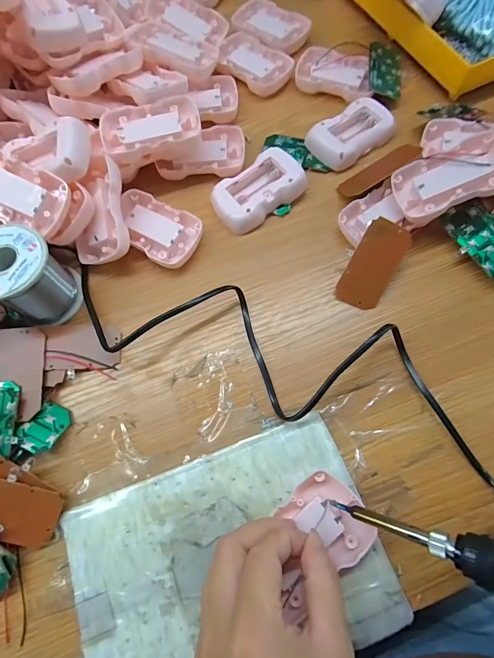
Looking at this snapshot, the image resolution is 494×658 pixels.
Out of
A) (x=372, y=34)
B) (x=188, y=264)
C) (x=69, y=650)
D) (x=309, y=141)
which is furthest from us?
(x=372, y=34)

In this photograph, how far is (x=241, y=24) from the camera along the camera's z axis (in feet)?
1.360

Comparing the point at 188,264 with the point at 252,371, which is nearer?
the point at 252,371

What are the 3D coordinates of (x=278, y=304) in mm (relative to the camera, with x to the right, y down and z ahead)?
(28, -21, 306)

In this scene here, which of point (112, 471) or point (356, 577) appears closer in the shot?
point (356, 577)

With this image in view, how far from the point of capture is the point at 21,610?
238 millimetres

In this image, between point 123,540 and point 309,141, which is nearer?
point 123,540

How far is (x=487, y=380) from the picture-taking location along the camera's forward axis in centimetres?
27.9

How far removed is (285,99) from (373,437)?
361mm

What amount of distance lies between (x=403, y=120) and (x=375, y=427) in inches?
12.46

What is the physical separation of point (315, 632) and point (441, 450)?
0.152 meters

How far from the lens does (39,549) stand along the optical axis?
0.248 metres

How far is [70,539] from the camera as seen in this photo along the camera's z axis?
0.246m

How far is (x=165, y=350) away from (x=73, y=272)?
0.116 meters

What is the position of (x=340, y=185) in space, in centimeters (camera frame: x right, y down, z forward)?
(9.1, -14.1, 34.6)

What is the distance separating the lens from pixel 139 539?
9.59 inches

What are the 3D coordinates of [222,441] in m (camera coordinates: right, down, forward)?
(-0.018, 0.084, 0.266)

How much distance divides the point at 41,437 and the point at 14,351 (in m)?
0.074

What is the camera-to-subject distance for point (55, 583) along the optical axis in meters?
0.239

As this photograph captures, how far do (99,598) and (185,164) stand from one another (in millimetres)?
359

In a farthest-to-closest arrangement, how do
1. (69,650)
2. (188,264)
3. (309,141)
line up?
1. (309,141)
2. (188,264)
3. (69,650)

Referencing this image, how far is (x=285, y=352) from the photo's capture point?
0.289 meters

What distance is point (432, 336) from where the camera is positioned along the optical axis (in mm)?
292
